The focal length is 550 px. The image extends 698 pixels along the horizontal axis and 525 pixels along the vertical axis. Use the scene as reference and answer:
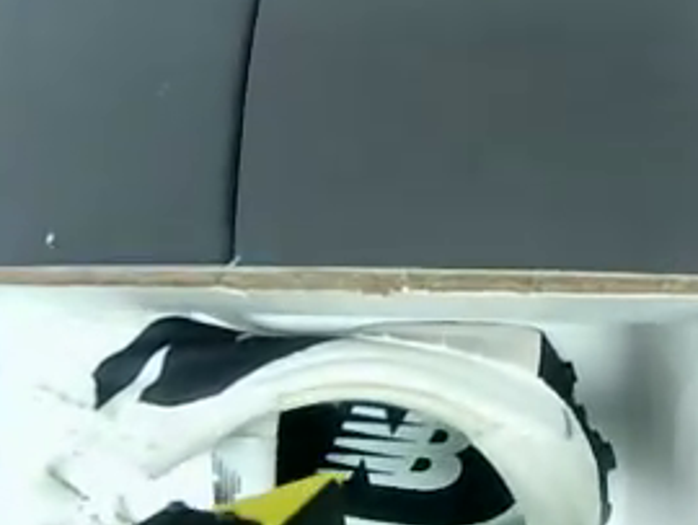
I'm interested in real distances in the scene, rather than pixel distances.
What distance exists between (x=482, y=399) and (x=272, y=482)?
6.8cm

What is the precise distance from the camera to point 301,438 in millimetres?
196

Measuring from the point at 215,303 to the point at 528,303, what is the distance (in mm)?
93

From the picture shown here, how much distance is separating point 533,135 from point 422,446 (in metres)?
0.14

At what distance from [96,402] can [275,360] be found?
0.267 ft

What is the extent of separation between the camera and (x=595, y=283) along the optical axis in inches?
4.62

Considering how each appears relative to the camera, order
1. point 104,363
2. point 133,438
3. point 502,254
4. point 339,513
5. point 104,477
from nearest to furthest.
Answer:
point 339,513 → point 133,438 → point 104,477 → point 104,363 → point 502,254

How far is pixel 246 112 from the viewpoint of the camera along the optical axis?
0.26m

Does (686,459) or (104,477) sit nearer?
(686,459)

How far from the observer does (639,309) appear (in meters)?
0.13

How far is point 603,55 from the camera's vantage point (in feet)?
0.70

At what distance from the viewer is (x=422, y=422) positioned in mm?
181

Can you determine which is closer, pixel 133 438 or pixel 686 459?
pixel 686 459

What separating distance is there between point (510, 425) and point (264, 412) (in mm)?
69

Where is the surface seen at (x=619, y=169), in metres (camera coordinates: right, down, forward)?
(0.113, -0.042, 0.211)

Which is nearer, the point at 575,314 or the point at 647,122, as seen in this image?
the point at 575,314

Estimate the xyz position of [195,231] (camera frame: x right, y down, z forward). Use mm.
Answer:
(-76, -15, 259)

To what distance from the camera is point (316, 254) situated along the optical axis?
244 mm

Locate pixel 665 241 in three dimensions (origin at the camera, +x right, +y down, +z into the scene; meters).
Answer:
(0.134, -0.010, 0.205)

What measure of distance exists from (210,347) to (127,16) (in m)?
0.21

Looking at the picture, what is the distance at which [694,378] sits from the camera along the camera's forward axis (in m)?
0.13

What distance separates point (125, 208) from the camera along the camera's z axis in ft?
0.89

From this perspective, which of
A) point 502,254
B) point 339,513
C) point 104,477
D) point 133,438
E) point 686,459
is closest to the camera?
point 339,513
